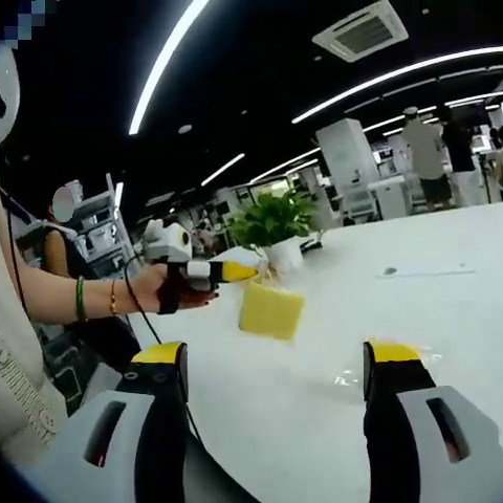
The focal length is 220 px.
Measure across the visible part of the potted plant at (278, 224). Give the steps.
True span ~ 26.4 cm
Edges: (262, 247), (299, 194)
Apparent span = sqrt((299 - 262)**2 + (247 - 194)**2) = 65 px
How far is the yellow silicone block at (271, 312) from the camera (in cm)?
31.1
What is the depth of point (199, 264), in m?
0.30
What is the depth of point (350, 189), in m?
3.59
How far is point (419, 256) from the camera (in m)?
0.56
